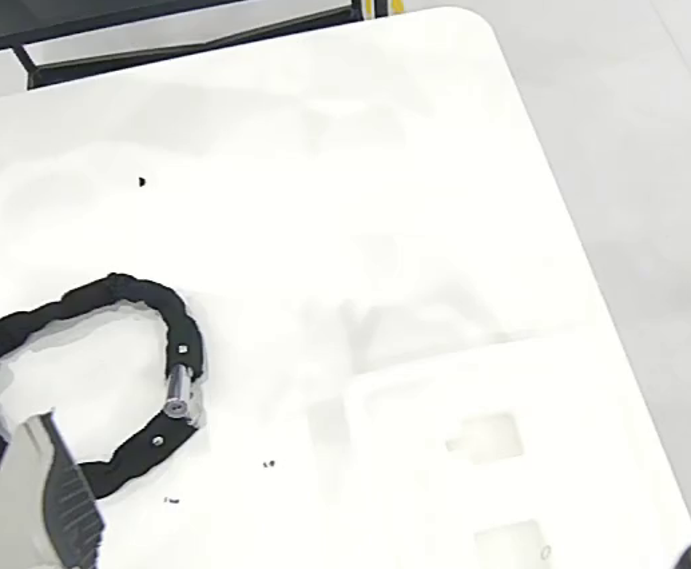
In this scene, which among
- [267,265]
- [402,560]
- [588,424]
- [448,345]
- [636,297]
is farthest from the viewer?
[636,297]

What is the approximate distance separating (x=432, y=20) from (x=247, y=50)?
199 mm

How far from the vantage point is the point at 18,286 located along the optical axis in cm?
61.6

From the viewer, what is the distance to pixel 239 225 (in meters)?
0.622

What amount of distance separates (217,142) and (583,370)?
0.421 metres

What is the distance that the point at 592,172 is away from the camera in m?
1.278

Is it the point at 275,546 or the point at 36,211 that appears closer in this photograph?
the point at 275,546

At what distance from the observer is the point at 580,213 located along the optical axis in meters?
1.235

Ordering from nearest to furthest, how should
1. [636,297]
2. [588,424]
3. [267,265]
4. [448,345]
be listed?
1. [588,424]
2. [448,345]
3. [267,265]
4. [636,297]

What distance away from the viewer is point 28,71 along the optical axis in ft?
4.991

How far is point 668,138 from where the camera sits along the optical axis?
1.299 meters

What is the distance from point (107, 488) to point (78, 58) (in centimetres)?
130.0

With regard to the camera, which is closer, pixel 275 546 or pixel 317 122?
pixel 275 546

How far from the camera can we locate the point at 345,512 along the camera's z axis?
47.7 centimetres

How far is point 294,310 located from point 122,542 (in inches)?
9.25

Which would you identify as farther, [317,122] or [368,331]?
[317,122]

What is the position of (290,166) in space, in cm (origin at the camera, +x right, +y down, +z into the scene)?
(-5.5, -11.3, 64.7)

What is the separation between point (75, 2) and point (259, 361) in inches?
34.17

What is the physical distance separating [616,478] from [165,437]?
1.155 ft

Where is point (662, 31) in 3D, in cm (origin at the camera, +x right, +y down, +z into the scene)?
(70.9, -57.6, 144.2)

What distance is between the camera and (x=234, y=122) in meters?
0.683

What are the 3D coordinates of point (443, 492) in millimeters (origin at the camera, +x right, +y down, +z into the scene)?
(68, 150, 445)

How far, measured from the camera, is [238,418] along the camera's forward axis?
1.733 ft
